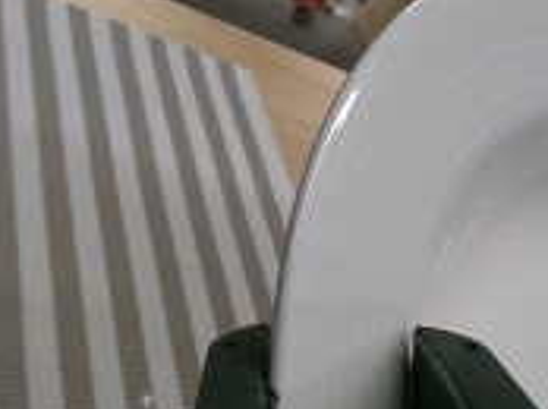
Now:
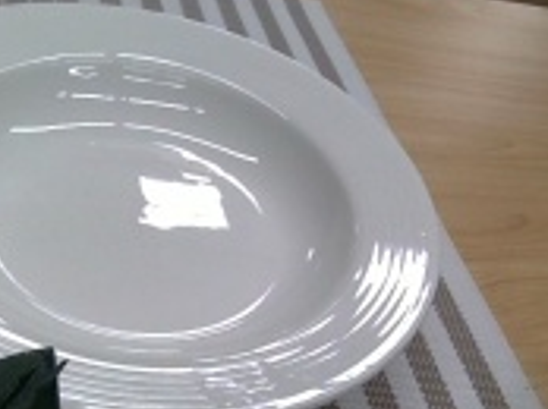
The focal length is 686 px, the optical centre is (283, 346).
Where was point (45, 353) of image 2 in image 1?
on the gripper
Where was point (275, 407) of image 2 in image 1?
out of view
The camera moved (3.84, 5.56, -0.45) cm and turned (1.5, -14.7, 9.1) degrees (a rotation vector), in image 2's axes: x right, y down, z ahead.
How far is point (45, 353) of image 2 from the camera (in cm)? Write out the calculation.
In image 1: it moves with the camera, so can't triangulate
Depth ~ 8.7 cm
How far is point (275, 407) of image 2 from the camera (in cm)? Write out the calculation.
In image 1: out of view, so can't triangulate
Depth ~ 18.2 cm
